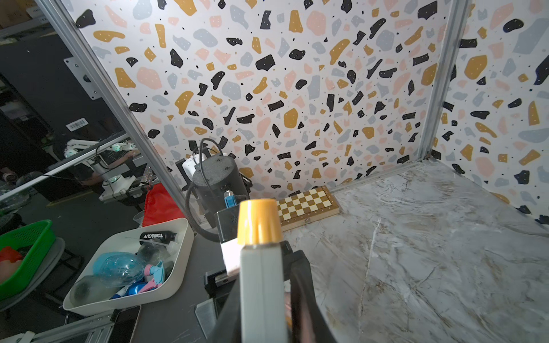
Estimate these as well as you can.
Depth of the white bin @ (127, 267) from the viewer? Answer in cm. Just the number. 59.5
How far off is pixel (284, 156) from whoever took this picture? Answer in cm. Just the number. 74.6
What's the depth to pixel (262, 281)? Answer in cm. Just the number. 6.2
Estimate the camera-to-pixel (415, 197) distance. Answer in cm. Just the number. 66.3
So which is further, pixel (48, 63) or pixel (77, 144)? pixel (77, 144)
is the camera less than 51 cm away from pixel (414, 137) no
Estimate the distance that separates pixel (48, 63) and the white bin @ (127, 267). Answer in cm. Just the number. 59.2
